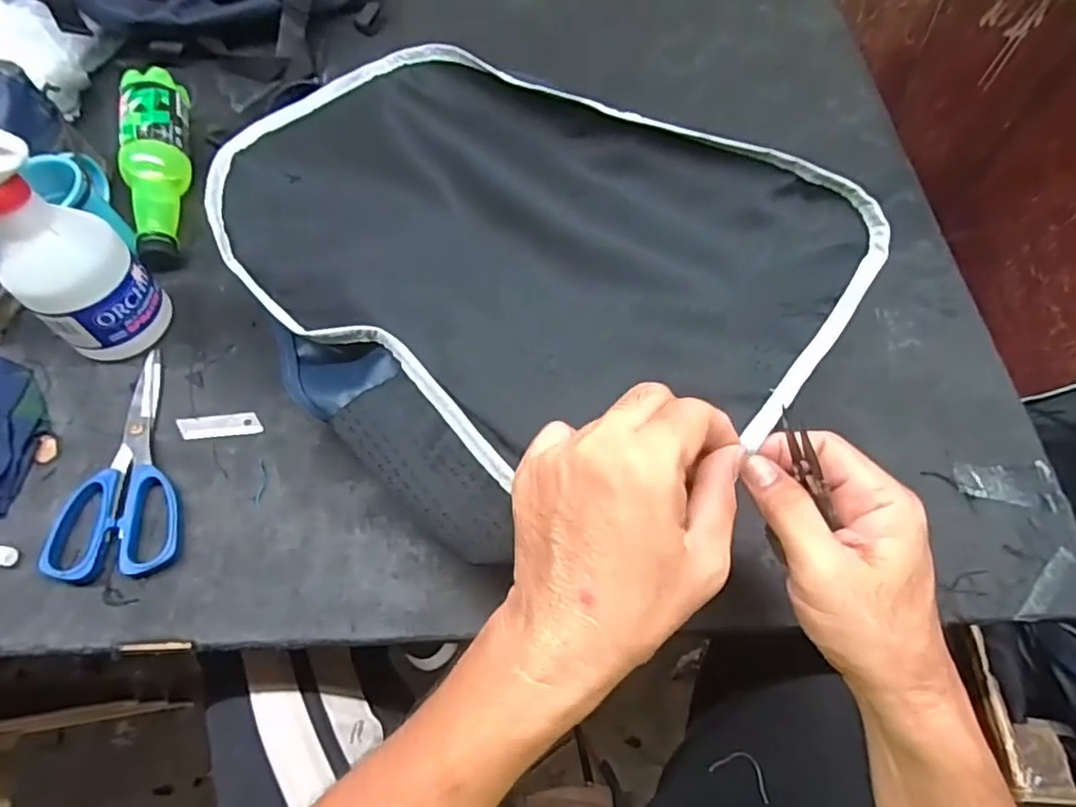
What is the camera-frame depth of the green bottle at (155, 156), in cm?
54.4
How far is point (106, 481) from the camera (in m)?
0.429
